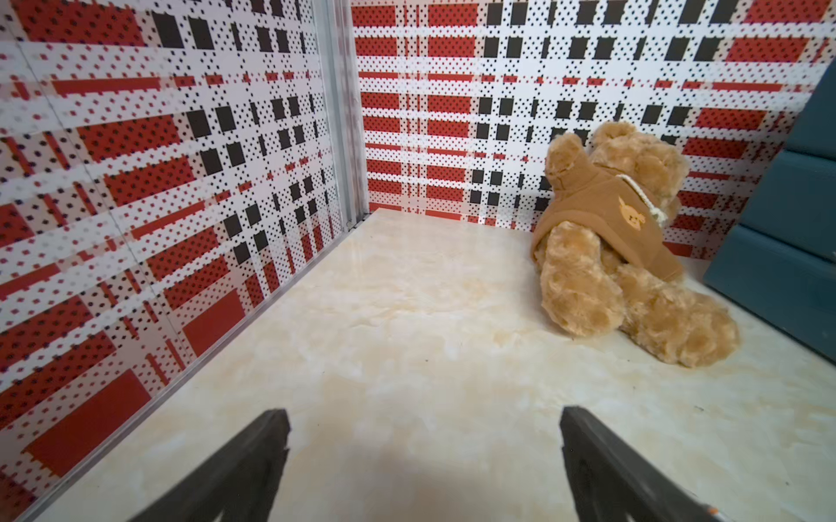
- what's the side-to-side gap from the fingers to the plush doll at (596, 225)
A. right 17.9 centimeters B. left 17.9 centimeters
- A.
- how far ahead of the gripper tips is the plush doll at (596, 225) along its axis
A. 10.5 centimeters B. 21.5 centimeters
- B.
